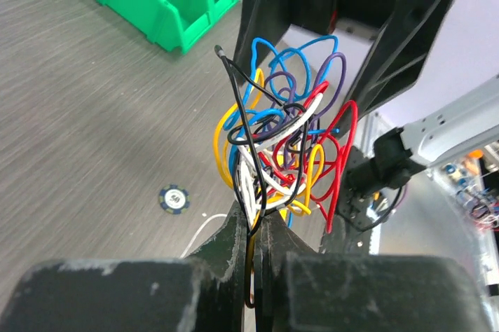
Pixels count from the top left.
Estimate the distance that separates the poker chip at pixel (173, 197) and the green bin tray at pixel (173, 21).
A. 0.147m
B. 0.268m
B
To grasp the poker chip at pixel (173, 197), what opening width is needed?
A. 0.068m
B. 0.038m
B
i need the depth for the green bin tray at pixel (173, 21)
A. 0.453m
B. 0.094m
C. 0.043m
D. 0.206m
A
